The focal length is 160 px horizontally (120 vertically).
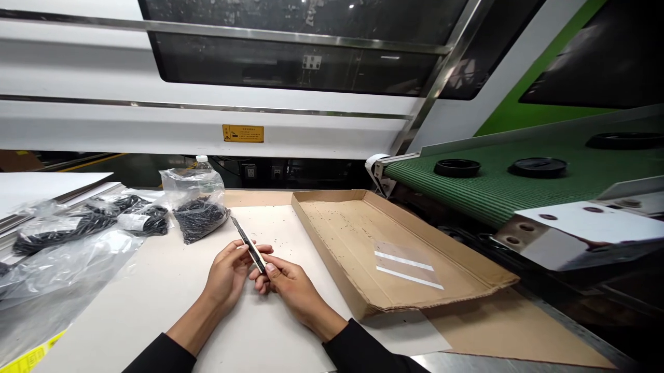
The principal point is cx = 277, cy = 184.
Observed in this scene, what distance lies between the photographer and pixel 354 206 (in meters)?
0.630

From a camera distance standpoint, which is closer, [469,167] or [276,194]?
[469,167]

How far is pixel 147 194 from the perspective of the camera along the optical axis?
64.6 centimetres

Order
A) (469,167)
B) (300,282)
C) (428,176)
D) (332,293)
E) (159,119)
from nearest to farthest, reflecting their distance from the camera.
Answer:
1. (300,282)
2. (332,293)
3. (469,167)
4. (428,176)
5. (159,119)

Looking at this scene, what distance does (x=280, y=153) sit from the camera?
0.666 metres

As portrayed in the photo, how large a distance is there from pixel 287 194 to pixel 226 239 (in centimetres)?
34.6

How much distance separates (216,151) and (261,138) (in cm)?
19.1

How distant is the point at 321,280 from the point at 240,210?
0.354m

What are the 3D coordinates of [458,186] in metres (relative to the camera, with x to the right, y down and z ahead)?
(0.377, 0.005, 0.341)

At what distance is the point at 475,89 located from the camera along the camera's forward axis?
53.7 centimetres

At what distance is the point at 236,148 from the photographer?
64.1cm

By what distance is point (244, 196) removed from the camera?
2.235ft

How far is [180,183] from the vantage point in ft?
1.335

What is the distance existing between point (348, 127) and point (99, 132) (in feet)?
3.110

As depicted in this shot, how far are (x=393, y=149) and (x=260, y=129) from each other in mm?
537

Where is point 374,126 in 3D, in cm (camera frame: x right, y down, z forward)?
(35.2, -28.2, 59.6)

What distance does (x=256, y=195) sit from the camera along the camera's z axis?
0.686m

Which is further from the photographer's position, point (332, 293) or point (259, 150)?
point (259, 150)

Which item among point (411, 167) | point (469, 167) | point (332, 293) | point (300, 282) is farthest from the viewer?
point (411, 167)

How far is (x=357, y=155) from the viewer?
70.0 centimetres

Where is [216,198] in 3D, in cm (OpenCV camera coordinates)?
(-17.6, 5.3, 46.3)

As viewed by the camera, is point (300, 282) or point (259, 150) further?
point (259, 150)

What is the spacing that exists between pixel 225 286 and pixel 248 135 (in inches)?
22.86
